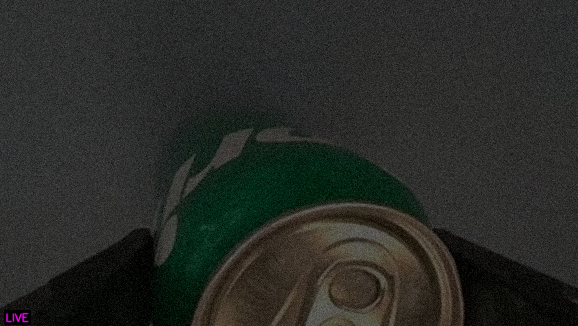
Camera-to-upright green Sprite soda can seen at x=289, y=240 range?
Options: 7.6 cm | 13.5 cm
7.6 cm
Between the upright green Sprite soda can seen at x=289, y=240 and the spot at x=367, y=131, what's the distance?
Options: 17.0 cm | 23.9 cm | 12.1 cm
12.1 cm
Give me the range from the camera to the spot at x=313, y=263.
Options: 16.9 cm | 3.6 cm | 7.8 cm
7.8 cm
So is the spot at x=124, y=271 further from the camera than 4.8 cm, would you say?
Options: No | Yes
Yes
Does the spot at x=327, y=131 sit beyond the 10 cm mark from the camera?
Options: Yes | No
Yes
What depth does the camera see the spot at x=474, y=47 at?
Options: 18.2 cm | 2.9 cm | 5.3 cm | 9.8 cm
18.2 cm
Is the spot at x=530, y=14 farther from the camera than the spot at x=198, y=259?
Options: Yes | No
Yes
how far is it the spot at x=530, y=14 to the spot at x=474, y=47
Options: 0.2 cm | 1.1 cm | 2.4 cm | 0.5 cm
2.4 cm
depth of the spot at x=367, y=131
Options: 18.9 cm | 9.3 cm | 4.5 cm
18.9 cm
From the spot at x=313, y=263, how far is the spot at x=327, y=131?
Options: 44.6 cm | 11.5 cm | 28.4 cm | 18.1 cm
11.5 cm
